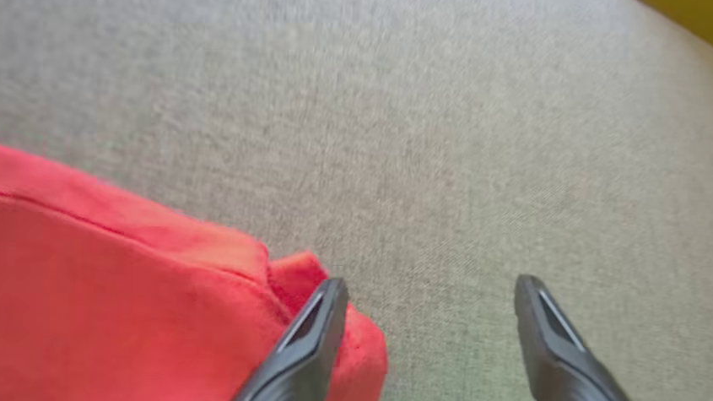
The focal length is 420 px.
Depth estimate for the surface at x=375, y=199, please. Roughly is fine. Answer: around 0.14 metres
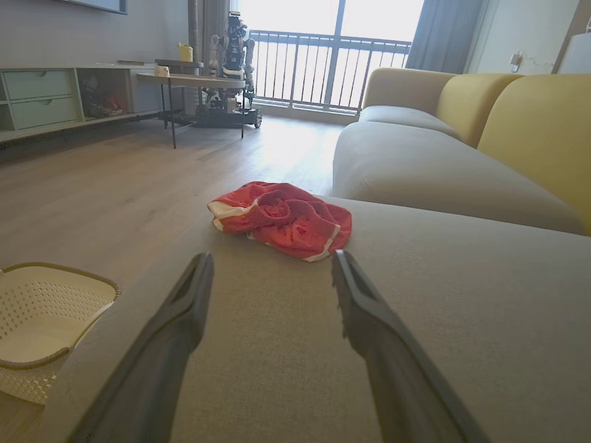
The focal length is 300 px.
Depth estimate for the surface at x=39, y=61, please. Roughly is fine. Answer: around 1.76 metres
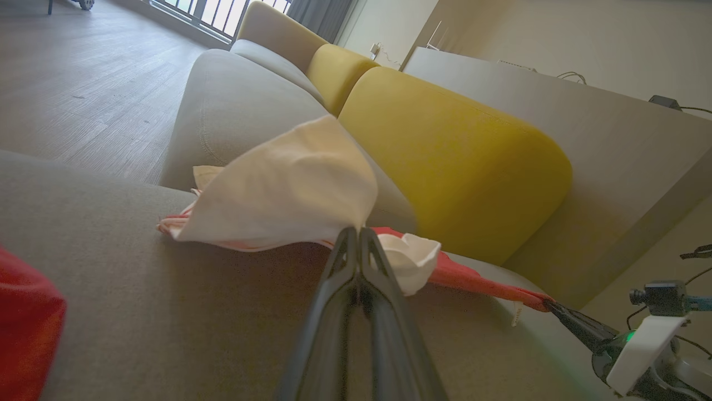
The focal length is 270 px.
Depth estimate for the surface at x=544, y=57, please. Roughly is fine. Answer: around 1.24 metres
